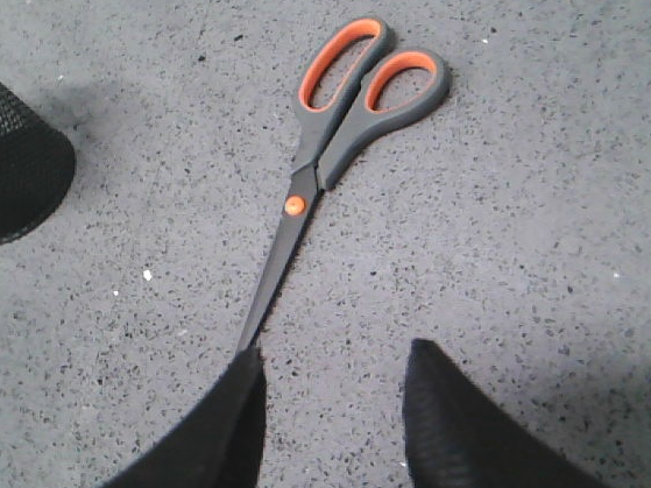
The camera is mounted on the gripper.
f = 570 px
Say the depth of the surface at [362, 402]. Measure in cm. 24.4cm from the camera.
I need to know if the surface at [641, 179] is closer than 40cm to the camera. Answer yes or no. yes
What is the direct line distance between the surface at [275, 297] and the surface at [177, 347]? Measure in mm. Around 53mm, point to point.
